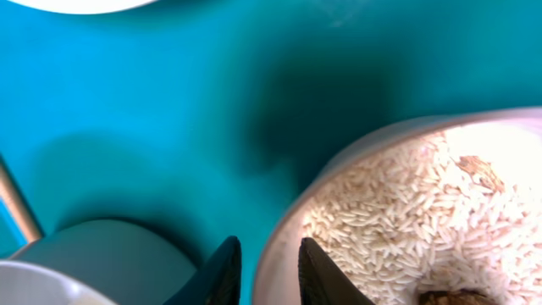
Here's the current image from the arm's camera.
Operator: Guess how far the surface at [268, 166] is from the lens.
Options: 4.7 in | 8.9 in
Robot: 4.7 in
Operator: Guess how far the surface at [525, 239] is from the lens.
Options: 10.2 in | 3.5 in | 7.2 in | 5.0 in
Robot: 3.5 in
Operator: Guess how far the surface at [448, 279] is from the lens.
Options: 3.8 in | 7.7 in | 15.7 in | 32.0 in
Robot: 3.8 in
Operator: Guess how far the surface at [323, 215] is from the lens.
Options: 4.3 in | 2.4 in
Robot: 4.3 in
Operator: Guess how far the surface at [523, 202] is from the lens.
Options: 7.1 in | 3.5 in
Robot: 3.5 in
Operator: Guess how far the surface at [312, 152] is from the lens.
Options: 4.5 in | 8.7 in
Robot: 4.5 in
